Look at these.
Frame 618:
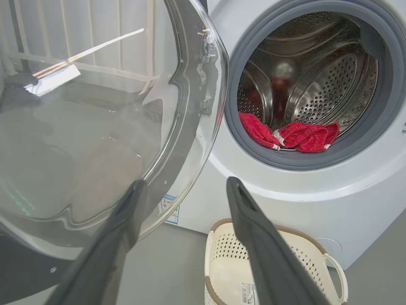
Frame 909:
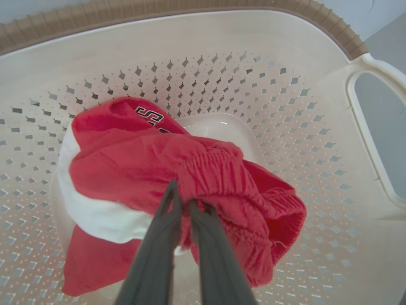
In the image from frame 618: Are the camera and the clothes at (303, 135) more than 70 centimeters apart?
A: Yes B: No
B
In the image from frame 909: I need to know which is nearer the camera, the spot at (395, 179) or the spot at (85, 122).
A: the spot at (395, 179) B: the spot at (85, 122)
B
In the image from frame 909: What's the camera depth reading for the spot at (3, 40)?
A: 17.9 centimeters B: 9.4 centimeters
B
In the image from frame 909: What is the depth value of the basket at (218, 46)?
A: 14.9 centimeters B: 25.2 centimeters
A
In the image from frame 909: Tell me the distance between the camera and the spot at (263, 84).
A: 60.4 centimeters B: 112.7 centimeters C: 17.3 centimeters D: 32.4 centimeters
C
